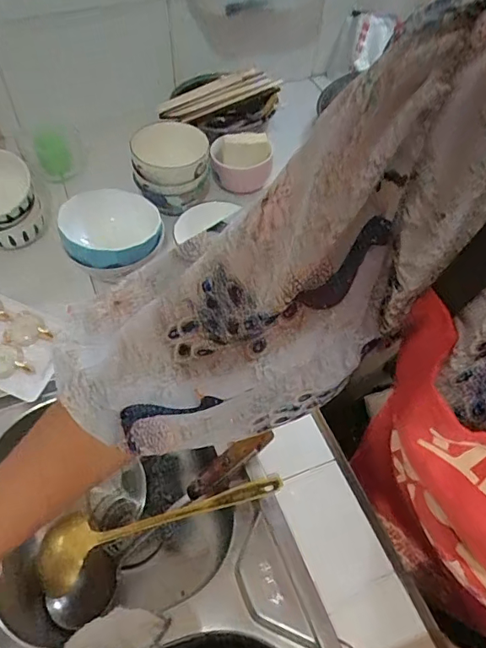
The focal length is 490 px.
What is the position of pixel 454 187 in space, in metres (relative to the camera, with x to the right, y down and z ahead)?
(0.099, -0.064, 0.229)

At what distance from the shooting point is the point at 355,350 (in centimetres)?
34.7

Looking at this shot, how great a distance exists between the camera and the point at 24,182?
805mm

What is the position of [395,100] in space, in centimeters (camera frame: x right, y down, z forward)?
(6.9, -10.1, 22.2)

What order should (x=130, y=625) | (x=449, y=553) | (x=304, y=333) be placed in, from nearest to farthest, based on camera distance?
(x=304, y=333) → (x=449, y=553) → (x=130, y=625)

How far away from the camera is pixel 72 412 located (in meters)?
0.36

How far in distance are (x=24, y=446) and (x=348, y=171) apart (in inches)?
12.46

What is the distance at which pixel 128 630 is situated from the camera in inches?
19.63

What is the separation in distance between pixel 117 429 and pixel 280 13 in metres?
0.85

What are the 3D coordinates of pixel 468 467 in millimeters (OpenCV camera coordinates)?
(123, 78, 268)

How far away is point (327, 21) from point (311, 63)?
0.279 ft

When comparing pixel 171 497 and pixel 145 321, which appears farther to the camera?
pixel 171 497

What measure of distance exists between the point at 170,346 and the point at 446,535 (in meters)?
0.31

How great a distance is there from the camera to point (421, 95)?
217mm

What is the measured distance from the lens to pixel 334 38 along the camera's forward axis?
3.505 feet

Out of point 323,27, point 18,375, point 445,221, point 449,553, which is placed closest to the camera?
point 445,221

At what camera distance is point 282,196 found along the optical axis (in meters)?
0.29

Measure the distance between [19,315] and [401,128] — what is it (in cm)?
59.0

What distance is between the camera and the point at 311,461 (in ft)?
1.96

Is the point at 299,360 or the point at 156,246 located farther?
the point at 156,246

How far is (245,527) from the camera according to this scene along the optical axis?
0.56 metres

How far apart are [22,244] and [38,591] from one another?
0.50 meters
